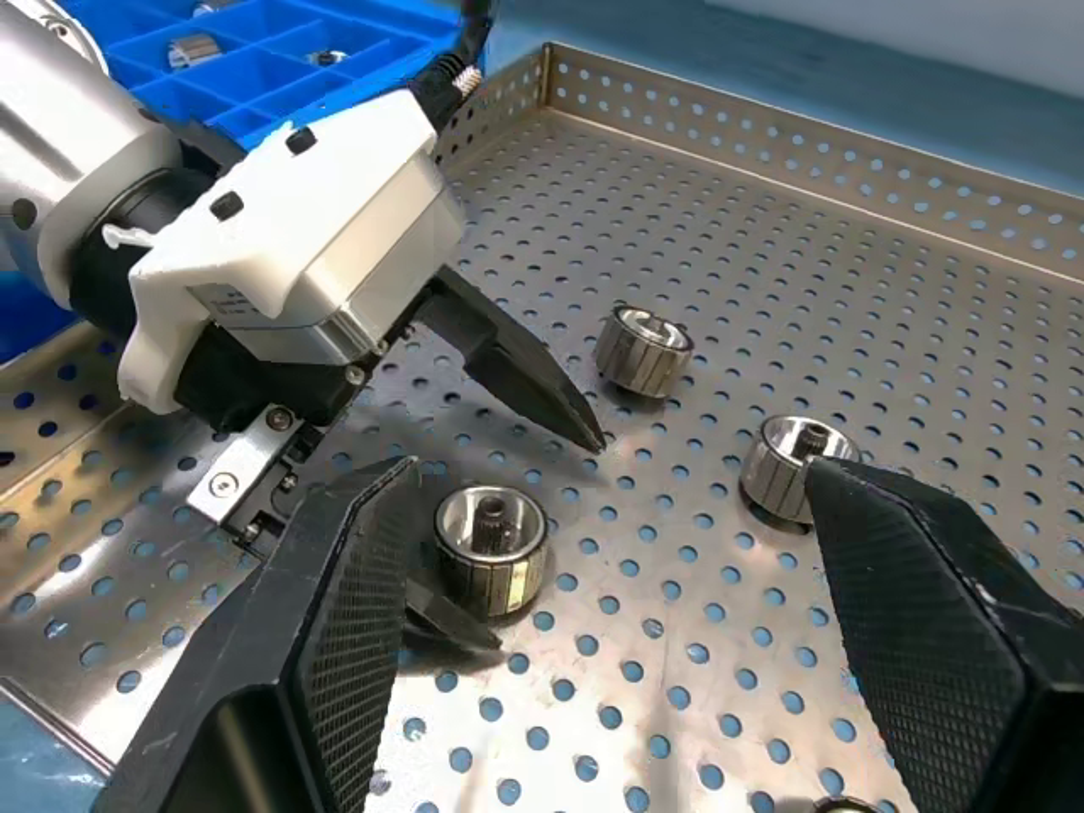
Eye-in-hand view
Looking at the metal roller at pixel (641, 351), how wide is it? Reply in plain English.

Close to 34 mm.

What distance is the metal roller at pixel (641, 351) from the camera at? Reply in plain English.

Approximately 247 mm.

